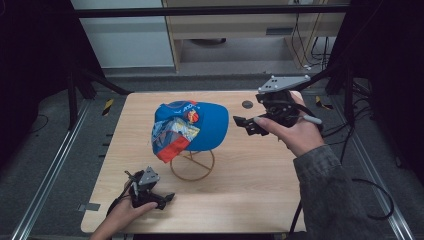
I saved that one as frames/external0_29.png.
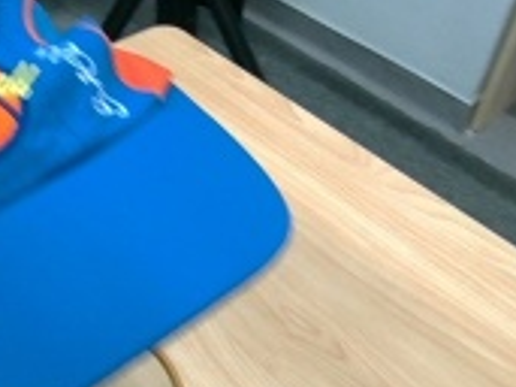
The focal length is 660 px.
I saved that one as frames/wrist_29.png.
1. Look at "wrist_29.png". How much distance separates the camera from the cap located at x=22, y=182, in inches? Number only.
7.8
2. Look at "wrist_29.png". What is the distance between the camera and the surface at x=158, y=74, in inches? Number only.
10.2
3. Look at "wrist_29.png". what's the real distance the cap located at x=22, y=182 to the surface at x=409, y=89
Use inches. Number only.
63.0
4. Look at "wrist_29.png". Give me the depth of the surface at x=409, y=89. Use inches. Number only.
67.4
